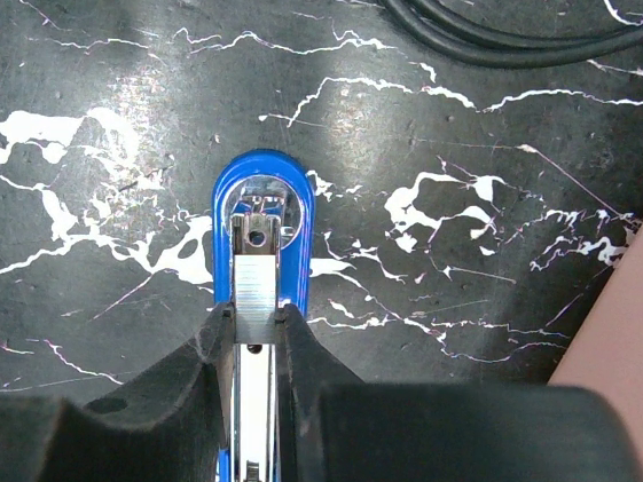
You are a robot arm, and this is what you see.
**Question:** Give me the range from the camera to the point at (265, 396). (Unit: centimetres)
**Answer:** 16.7

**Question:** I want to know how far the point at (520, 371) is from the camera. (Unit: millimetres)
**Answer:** 208

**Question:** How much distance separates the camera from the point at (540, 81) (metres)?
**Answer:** 0.177

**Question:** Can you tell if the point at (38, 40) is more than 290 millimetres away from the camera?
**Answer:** Nope

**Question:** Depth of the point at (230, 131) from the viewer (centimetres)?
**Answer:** 17.5

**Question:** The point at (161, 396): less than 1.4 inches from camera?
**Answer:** Nope

